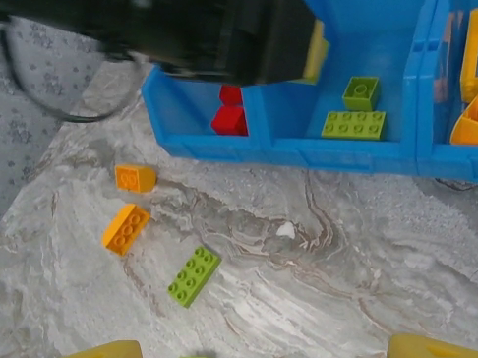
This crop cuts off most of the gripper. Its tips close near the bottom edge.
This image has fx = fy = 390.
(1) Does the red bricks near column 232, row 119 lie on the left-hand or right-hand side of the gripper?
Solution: left
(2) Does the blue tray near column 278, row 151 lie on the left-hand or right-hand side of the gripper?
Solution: right
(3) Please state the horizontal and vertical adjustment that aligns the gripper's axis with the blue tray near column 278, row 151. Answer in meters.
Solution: right: 0.019 meters, down: 0.041 meters
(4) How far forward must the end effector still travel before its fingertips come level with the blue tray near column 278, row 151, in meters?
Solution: 0.308 meters
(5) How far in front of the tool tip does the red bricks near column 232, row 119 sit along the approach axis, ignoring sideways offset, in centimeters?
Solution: 40.2 centimeters
